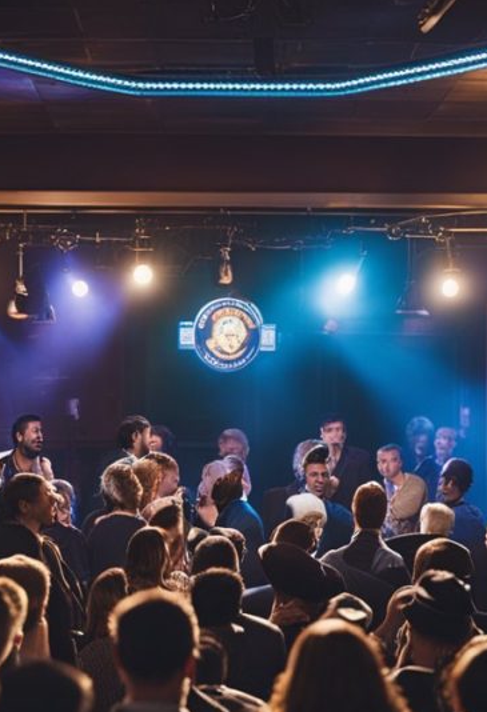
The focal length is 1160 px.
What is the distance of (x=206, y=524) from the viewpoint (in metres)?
7.18

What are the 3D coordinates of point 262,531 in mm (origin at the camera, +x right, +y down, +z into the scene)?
(102, 962, 6296)

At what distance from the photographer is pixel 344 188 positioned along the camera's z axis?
7958 millimetres

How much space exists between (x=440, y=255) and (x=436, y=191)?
198 inches

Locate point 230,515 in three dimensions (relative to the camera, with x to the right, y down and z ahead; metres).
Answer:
(-0.07, 0.88, 6.36)

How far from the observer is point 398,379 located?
14.4m

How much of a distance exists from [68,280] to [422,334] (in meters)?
4.29

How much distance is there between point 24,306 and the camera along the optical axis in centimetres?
1126

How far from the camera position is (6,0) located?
569 centimetres

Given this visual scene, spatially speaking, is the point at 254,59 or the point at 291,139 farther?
the point at 291,139

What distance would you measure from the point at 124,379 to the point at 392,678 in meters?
11.4

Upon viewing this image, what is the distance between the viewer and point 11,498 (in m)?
5.06

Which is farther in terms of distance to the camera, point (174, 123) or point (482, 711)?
point (174, 123)

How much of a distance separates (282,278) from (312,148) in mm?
6135

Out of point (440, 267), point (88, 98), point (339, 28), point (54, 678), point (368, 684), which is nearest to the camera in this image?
point (54, 678)

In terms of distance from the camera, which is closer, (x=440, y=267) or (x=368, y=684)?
(x=368, y=684)

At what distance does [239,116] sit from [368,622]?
398 centimetres

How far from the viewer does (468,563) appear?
4436mm

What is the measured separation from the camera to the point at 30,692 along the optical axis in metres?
1.97

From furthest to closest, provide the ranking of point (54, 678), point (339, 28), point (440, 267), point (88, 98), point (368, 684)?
point (440, 267) > point (88, 98) > point (339, 28) > point (368, 684) > point (54, 678)

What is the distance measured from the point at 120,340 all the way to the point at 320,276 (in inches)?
106

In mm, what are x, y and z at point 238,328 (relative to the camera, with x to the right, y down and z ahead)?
(-55, -279, 12191)

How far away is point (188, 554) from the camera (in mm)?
6770
